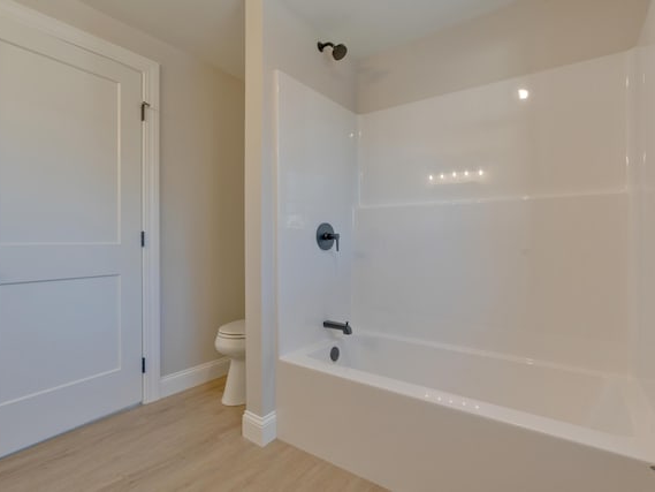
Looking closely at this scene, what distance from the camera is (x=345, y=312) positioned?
2221 millimetres

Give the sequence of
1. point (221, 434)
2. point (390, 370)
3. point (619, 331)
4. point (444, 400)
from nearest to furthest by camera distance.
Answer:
1. point (444, 400)
2. point (619, 331)
3. point (221, 434)
4. point (390, 370)

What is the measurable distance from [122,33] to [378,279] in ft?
6.93

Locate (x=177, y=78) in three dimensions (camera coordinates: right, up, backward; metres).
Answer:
(-0.99, 1.10, -2.20)

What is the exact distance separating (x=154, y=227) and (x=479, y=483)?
2076mm

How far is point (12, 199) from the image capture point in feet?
5.12

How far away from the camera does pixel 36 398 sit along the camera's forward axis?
1.63 metres

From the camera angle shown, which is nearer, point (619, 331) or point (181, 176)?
point (619, 331)

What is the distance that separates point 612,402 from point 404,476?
89cm

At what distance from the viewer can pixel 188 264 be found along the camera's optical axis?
2.29m

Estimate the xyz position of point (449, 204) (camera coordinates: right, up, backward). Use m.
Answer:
(0.71, 0.24, -1.91)

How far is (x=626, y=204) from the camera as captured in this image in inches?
57.2

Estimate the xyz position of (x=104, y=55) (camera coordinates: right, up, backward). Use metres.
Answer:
(-1.23, 1.05, -1.85)

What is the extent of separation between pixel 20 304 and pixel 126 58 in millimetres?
1433

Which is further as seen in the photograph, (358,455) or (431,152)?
(431,152)

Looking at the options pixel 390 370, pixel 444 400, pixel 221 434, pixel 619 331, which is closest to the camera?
pixel 444 400

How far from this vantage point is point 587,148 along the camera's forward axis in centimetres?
156

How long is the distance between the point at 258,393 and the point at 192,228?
122cm

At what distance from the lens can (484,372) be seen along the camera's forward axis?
1742 mm

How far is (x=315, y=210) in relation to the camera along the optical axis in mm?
1952

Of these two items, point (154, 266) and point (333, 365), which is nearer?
point (333, 365)

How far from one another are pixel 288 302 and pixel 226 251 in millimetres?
1006

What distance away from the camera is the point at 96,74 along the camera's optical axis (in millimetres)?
1820
